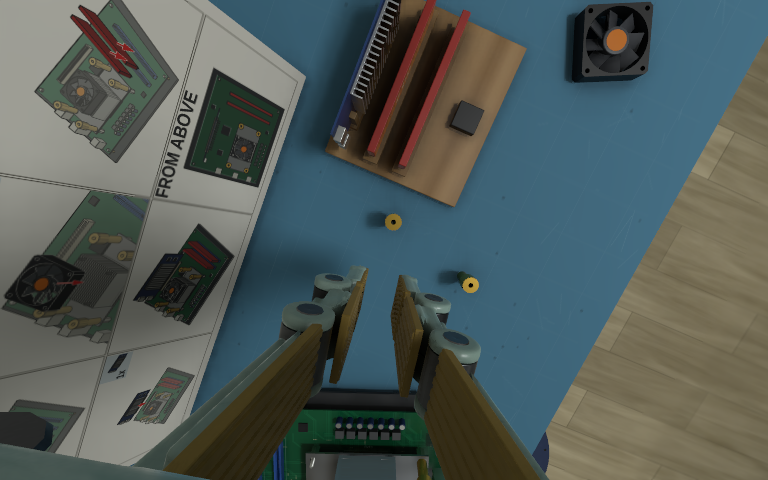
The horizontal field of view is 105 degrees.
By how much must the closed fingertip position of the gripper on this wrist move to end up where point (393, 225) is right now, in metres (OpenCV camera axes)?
(0.012, -0.055, 0.080)

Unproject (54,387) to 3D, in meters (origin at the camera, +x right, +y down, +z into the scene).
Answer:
(-0.242, 0.108, 0.219)

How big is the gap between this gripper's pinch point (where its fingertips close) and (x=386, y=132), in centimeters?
16.6

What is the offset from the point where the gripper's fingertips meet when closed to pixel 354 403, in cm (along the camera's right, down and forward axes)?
(-2.9, 13.9, 13.3)

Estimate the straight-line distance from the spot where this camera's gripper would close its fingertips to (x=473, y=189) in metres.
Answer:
0.171

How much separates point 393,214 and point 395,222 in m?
0.012

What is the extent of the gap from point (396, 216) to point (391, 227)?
11 millimetres

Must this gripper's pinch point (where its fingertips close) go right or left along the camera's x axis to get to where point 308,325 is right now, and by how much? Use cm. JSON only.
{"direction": "left", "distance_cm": 2.5}

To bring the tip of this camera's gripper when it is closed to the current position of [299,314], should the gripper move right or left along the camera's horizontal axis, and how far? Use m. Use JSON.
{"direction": "left", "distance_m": 0.029}

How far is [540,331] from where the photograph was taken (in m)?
0.325

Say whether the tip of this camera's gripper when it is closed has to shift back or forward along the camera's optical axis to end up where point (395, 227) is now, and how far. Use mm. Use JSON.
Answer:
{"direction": "forward", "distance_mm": 80}

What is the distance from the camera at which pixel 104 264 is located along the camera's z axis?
0.214 metres

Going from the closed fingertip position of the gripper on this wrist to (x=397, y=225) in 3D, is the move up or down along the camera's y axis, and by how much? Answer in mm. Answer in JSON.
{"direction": "up", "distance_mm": 55}

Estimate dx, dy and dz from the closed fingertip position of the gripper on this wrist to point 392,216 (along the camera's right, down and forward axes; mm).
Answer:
(11, -63, 79)

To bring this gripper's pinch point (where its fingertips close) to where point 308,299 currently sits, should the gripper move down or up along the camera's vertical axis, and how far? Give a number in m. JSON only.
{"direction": "down", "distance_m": 0.023}

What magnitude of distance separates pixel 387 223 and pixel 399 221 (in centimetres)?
1.1

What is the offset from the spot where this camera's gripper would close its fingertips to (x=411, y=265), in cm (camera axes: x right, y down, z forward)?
(3.2, -1.4, 12.0)

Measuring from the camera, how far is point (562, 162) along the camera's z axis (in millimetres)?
300

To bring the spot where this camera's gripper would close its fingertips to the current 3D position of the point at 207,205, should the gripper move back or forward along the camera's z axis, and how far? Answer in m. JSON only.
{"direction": "forward", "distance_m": 0.062}

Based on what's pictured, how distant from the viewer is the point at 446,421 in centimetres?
10.0
